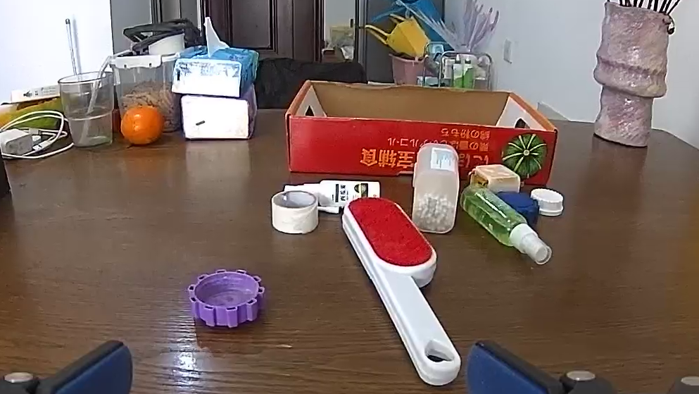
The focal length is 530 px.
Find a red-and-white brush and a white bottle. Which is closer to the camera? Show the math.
Red-and-white brush: at (399, 259), depth: about 39.4 cm
White bottle: at (438, 163), depth: about 47.6 cm
Comparison: 39.4 < 47.6
Closer: red-and-white brush
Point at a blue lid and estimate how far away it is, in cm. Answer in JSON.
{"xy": [524, 205], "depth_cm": 50.3}
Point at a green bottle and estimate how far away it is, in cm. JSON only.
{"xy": [481, 205], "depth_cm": 49.1}
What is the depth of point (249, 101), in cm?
77.3
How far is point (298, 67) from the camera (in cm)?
204.7
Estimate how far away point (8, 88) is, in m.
2.838
